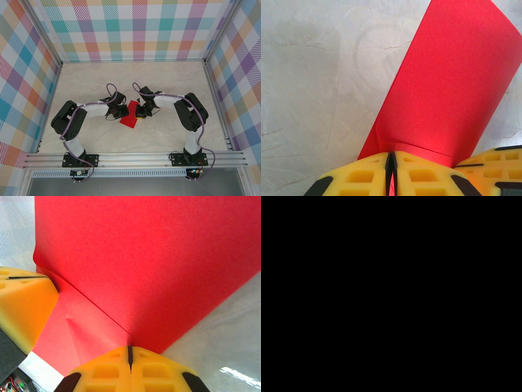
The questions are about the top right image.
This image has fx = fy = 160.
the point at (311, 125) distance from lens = 2.7 in
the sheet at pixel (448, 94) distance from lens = 4.0 in
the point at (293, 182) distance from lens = 2.8 in
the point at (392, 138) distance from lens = 3.6 in
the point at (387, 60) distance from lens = 3.1 in
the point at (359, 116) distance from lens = 3.1 in
